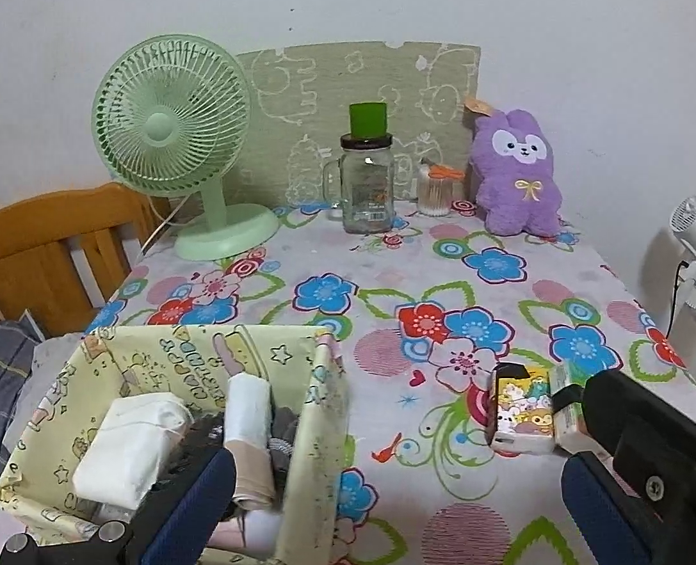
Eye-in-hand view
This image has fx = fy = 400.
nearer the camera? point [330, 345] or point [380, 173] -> point [330, 345]
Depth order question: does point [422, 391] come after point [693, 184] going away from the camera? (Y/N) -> N
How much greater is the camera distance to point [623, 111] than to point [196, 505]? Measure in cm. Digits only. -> 47.5
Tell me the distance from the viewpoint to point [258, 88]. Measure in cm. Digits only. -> 59.4
